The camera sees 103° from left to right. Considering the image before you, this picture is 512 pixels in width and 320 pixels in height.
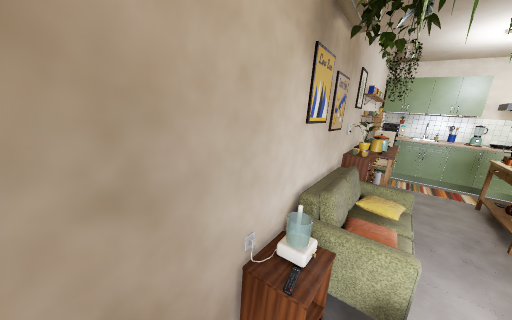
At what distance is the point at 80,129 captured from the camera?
0.45 m

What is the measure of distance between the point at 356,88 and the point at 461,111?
3.16 meters

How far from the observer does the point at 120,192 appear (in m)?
0.54

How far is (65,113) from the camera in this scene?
16.58 inches

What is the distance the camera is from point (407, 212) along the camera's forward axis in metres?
2.06

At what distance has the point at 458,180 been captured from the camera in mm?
3974

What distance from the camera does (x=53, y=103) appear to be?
40.4cm

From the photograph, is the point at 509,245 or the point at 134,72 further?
the point at 509,245

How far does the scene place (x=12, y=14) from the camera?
0.34m

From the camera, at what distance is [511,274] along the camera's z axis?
188.4cm

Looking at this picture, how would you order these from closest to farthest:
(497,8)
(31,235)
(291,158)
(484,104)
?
(31,235) < (291,158) < (497,8) < (484,104)

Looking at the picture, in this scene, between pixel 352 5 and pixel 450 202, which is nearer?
pixel 352 5

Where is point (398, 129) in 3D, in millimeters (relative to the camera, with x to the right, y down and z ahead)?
(3153, -675, 4540)

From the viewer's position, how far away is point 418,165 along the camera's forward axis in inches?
186.31

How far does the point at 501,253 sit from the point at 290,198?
2.57 meters

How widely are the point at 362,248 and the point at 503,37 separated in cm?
409.6

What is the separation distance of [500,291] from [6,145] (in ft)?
9.82

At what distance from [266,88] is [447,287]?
218.1 centimetres

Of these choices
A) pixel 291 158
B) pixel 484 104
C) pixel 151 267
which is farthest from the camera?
pixel 484 104

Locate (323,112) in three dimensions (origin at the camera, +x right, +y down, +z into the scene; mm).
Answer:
(537, -378, 1632)

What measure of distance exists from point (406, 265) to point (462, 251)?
1.81 m

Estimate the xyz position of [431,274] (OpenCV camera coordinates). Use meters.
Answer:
(1.554, 1.014, 1.817)

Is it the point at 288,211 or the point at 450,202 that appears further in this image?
the point at 450,202
